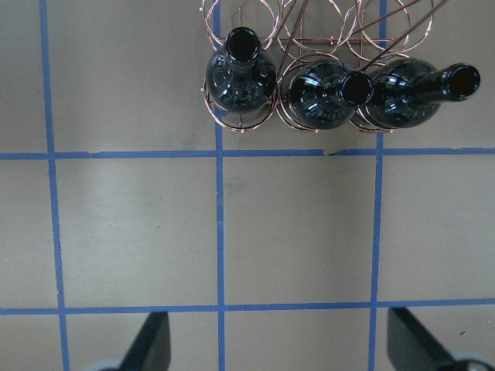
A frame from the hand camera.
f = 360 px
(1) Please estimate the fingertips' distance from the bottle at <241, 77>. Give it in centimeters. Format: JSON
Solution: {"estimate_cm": 22.9}
